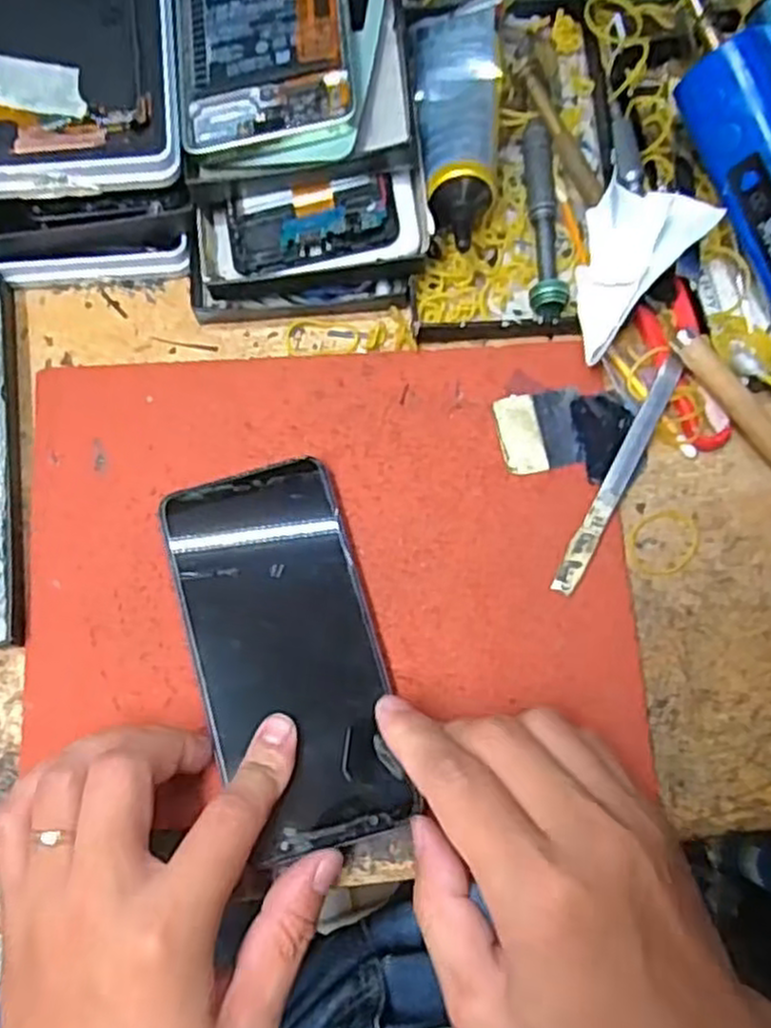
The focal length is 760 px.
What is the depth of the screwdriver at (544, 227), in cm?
34.0
